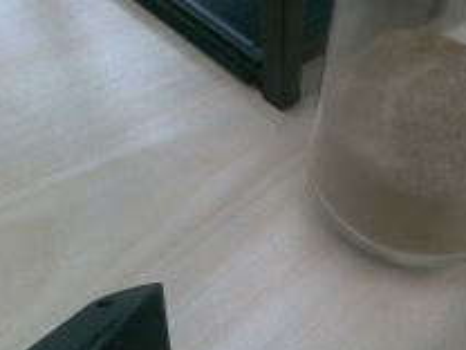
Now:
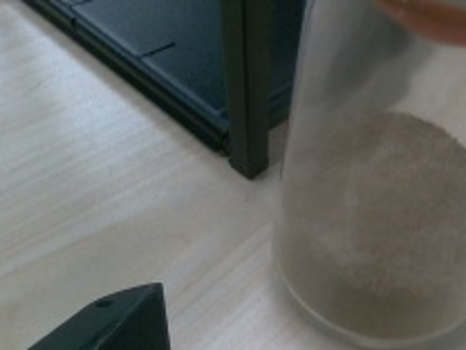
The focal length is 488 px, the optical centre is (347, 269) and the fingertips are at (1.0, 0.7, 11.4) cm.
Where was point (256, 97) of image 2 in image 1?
[292, 24]
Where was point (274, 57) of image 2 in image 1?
out of view
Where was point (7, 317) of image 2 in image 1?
[44, 229]
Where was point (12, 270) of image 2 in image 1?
[49, 186]
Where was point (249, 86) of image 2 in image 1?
[284, 8]
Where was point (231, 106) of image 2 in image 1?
[267, 33]
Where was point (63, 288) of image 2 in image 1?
[99, 204]
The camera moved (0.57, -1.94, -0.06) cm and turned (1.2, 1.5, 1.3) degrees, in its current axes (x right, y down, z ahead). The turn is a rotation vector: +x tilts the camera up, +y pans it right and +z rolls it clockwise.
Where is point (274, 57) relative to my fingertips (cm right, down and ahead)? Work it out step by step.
Same point in image 1: out of view, so can't triangulate
Depth ≈ 19.0 cm
Right of the camera = (x - centre x) · depth / focal length = (274 - 347) · 19.0 / 488 = -2.8 cm
Down from the camera = (y - centre y) · depth / focal length = (57 - 269) · 19.0 / 488 = -8.3 cm
From the fingertips = (right, down, depth) - fingertips = (-2.8, -8.3, 19.0) - (1.0, 0.7, 11.4) = (-3.8, -9.0, 7.6) cm
Between the fingers? no
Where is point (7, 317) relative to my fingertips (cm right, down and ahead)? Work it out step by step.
Same point in image 1: (44, 229)
Lens distortion: small
Without the rotation = (44, 229) rotated by (-1.2, -1.5, -1.3) degrees = (26, 246)
Parallax in y = 246 - 317 = -71 px
Pixels from centre = 246 - 269 = -23 px
Depth = (focal length · move down - pixels from centre · move ahead) / parallax = (488 · (-1.94) - (-23) · (-0.06)) / (-71) = (-946.72 - 1.38) / (-71) = -948.1 / (-71) = 13.4 cm
Right of the camera = (x - centre x) · depth / focal length = (7 - 347) · 13.4 / 488 = -9.3 cm
Down from the camera = (y - centre y) · depth / focal length = (317 - 269) · 13.4 / 488 = 1.3 cm
From the fingertips = (right, down, depth) - fingertips = (-9.3, 1.3, 13.4) - (1.0, 0.7, 11.4) = (-10.3, 0.6, 2.0) cm
Between the fingers? no
